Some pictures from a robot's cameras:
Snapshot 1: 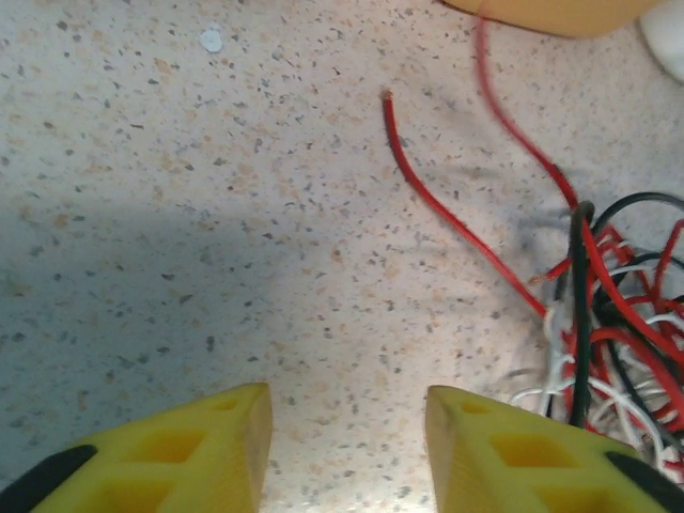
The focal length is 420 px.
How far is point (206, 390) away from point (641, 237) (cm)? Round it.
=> 21cm
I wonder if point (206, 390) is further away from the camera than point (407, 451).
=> no
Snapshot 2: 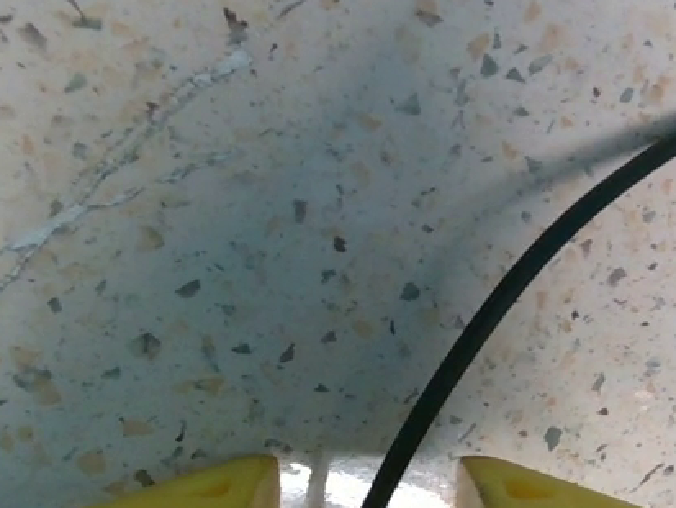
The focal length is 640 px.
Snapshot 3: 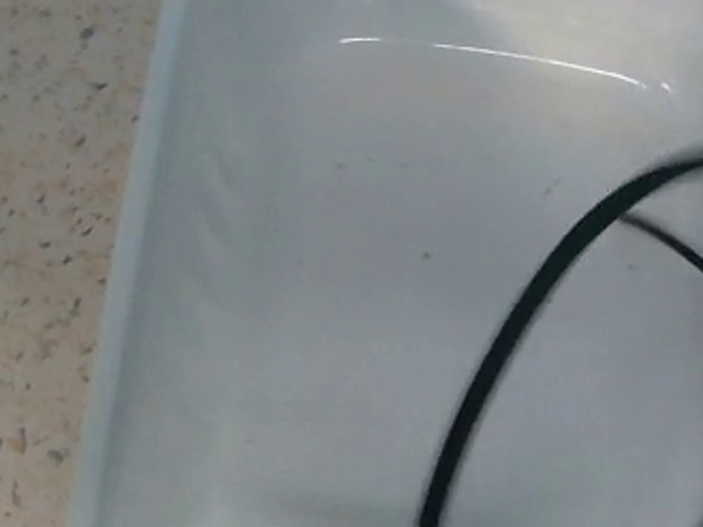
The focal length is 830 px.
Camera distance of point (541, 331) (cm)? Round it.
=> 22cm
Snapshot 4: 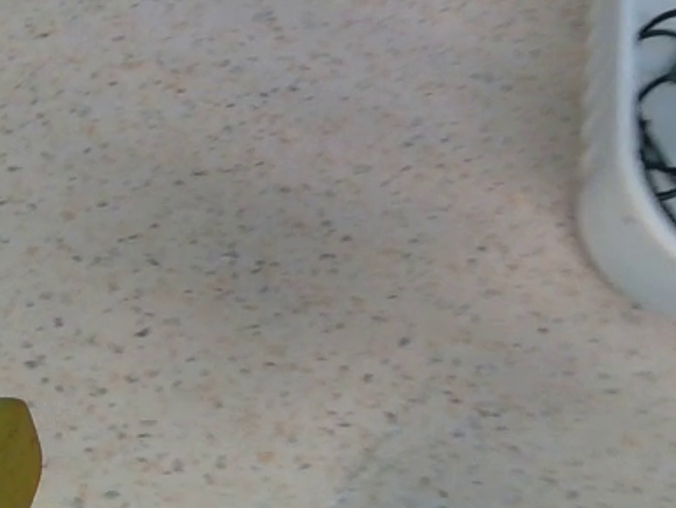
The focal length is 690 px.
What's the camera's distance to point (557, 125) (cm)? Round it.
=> 29cm
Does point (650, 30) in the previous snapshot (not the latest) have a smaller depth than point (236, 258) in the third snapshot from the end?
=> no
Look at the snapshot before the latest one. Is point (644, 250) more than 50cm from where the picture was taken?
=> no
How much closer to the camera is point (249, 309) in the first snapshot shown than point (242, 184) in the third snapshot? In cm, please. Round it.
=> 10cm
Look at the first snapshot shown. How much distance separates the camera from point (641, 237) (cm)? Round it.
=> 20cm
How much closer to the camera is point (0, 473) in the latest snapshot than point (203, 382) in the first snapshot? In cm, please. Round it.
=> 2cm
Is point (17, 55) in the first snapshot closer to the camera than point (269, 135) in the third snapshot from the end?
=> no
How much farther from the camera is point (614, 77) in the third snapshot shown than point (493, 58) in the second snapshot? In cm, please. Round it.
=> 16cm
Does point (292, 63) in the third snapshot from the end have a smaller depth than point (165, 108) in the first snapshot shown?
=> yes
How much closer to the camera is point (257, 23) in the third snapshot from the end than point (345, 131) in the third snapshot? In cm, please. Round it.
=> 16cm
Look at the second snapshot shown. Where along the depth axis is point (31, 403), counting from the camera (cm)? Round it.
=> 8cm
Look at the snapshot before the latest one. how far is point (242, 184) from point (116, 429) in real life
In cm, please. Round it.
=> 8cm
